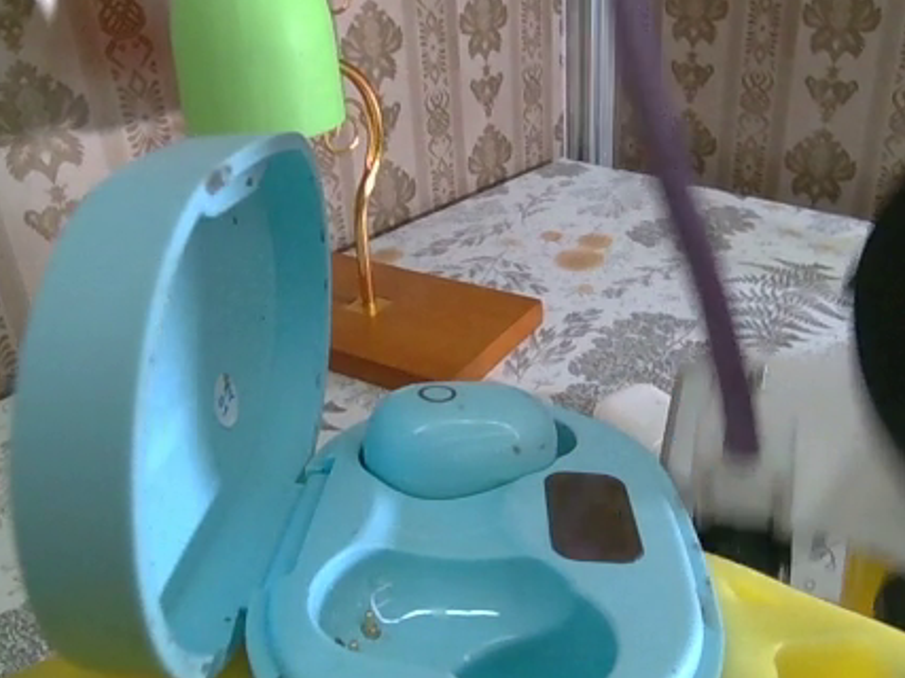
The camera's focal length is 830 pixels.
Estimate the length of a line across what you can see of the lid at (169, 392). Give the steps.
Physical size ≈ 3.9 cm
Opposite edges: (134, 672), (201, 138)
Size in the image = sqrt((201 - 134)^2 + (672 - 138)^2) = 538 px
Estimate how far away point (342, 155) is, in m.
0.702
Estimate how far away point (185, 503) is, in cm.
7.3
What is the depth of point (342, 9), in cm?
66.2
